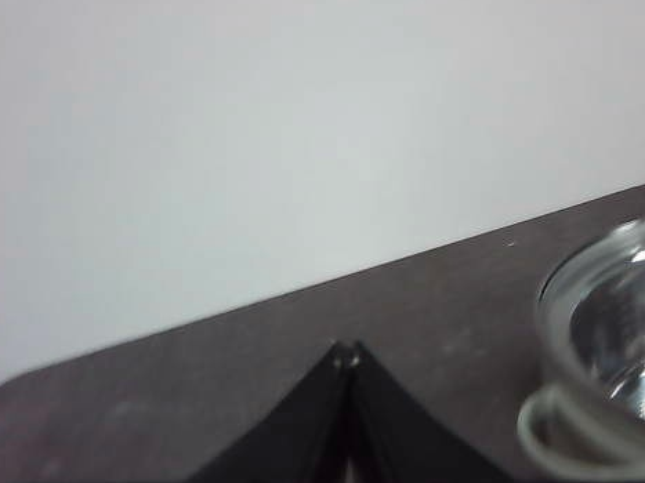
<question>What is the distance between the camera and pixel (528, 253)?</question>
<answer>0.729 m or so.</answer>
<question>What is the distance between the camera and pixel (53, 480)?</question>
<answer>0.576 m or so.</answer>
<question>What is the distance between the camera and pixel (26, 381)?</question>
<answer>0.771 m or so.</answer>
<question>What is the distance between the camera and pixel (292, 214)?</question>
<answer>0.774 m or so.</answer>
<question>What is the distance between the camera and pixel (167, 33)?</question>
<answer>0.681 m or so.</answer>
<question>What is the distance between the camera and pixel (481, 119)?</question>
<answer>0.768 m or so.</answer>
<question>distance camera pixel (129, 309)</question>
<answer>Looks like 0.787 m.</answer>
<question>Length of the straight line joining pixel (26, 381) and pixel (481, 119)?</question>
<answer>Just about 0.636 m.</answer>
